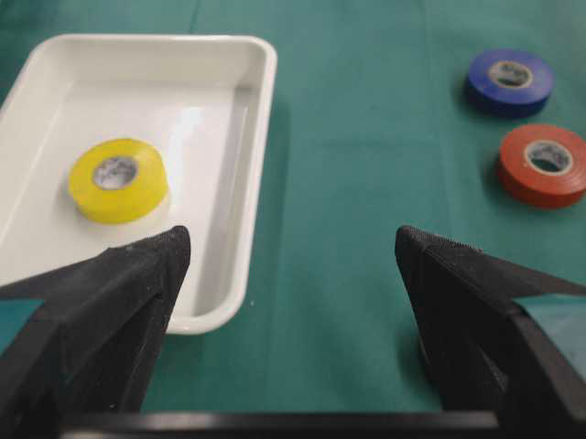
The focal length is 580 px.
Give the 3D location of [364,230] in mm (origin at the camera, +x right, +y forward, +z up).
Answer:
(62, 450, -12)

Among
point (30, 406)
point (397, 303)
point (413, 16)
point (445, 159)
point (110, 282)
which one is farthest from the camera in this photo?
point (413, 16)

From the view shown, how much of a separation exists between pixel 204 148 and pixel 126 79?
0.403 ft

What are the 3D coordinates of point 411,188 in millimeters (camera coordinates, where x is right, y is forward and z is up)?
(103, 474, 22)

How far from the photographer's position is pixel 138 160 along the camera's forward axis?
1.551 feet

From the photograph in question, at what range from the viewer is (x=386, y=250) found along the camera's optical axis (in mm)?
439

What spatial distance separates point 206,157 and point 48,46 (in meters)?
0.19

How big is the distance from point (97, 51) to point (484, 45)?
1.242ft

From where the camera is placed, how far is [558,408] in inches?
3.42

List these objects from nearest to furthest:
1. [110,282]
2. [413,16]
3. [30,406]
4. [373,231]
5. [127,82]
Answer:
1. [30,406]
2. [110,282]
3. [373,231]
4. [127,82]
5. [413,16]

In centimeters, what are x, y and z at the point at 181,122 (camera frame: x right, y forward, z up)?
(-9.4, 53.1, 8.5)

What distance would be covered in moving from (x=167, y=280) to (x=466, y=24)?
551mm

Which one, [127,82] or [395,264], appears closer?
[395,264]

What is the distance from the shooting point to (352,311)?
0.41 m

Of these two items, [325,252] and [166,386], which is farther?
[325,252]

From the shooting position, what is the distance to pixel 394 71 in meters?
0.56

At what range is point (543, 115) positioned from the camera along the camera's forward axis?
20.42 inches

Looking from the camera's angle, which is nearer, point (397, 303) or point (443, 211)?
point (397, 303)

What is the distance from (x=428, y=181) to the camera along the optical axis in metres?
0.48

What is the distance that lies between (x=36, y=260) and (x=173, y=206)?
11.2cm

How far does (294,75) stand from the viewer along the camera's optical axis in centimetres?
56.4

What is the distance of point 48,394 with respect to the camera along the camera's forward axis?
0.09 m

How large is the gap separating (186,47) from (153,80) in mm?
49
